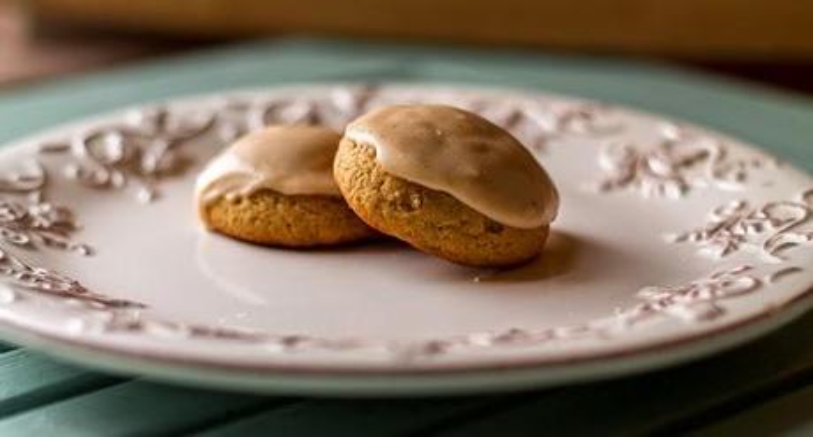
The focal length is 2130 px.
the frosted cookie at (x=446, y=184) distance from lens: 59 centimeters
